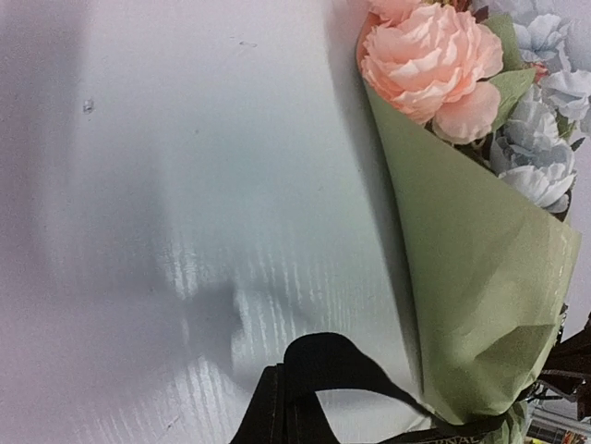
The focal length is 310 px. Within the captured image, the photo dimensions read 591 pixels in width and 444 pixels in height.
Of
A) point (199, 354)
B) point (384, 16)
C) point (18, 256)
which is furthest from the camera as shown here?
point (384, 16)

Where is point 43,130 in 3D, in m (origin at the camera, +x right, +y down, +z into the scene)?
(-0.076, -0.026, 0.075)

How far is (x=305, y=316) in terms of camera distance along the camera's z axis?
5.12 inches

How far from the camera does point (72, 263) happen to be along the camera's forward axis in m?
0.082

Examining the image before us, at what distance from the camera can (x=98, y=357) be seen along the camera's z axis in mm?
85

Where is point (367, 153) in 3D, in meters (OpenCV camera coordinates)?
(0.039, -0.031, 0.148)

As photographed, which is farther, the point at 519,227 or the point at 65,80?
the point at 519,227

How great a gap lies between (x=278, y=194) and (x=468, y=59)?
0.097 m

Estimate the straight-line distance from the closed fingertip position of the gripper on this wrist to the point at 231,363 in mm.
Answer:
30

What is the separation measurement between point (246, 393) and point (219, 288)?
49mm

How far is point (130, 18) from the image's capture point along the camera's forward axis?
0.086 meters

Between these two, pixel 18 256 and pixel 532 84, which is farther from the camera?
pixel 532 84

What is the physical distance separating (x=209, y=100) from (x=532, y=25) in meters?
0.167

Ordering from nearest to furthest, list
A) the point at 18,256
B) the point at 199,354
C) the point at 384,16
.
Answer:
the point at 18,256, the point at 199,354, the point at 384,16

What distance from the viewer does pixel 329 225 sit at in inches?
5.33

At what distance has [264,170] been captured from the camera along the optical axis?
118 mm

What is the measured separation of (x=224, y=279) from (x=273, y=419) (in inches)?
2.24

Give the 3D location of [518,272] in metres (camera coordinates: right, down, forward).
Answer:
(0.105, 0.026, 0.115)

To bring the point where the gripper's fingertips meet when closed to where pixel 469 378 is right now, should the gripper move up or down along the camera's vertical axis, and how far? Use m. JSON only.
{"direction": "down", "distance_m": 0.046}

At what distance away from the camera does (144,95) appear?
9.2cm

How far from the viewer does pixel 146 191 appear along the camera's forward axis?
0.310ft

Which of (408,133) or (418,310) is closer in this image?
(408,133)

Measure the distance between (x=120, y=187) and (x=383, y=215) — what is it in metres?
0.121

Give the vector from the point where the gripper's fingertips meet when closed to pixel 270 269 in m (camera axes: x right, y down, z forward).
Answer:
(-0.007, -0.031, 0.027)

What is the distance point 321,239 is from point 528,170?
0.102m

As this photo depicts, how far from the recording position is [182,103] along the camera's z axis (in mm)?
99

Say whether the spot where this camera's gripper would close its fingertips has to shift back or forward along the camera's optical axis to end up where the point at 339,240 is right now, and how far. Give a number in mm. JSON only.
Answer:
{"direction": "forward", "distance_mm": 45}
